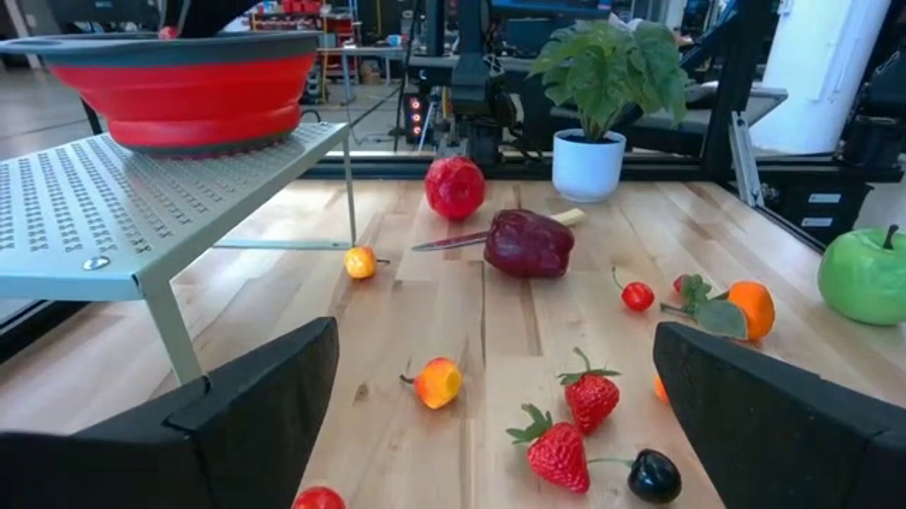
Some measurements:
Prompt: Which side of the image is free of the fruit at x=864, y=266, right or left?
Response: left

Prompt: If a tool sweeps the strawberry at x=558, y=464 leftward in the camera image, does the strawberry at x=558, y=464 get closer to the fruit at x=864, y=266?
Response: no

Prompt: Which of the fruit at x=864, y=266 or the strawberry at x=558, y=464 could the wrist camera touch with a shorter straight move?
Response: the strawberry

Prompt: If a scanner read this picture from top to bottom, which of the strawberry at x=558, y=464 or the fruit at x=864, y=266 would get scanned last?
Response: the strawberry

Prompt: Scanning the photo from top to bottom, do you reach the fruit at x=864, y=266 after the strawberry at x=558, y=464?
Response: no

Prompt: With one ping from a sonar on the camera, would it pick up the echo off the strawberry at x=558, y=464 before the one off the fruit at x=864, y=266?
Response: yes

